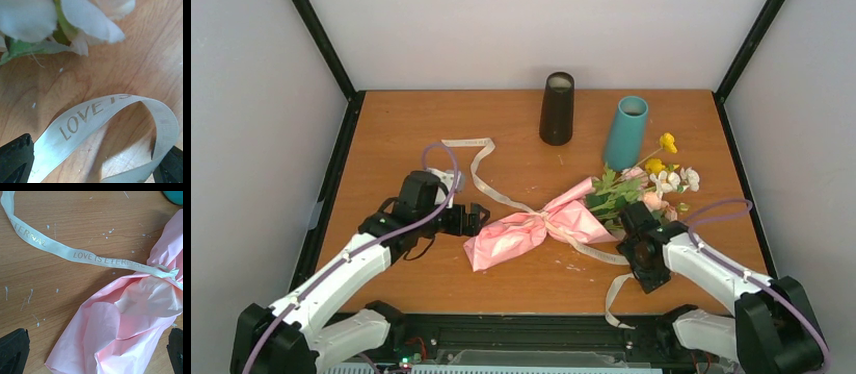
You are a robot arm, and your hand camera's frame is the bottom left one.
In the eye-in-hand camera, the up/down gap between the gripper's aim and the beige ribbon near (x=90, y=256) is 11 mm up.
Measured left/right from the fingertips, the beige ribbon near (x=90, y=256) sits 12 mm left.
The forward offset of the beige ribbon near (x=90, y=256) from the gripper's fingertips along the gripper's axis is 158 mm.
